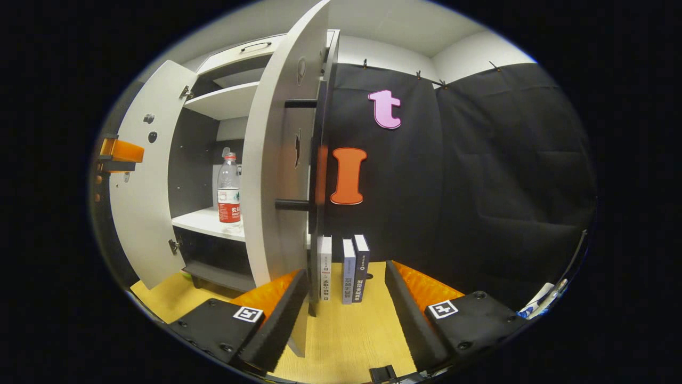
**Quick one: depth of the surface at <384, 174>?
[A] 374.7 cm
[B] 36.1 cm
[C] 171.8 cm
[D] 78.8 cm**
[D] 78.8 cm

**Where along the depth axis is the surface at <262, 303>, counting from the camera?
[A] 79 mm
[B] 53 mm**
[A] 79 mm

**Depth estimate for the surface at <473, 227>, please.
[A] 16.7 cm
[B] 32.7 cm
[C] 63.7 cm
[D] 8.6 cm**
[C] 63.7 cm

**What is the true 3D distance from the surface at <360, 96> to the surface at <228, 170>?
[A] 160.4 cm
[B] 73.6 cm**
[B] 73.6 cm

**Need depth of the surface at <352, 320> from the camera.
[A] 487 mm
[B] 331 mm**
[A] 487 mm

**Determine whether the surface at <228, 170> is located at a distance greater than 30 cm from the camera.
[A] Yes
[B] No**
[A] Yes

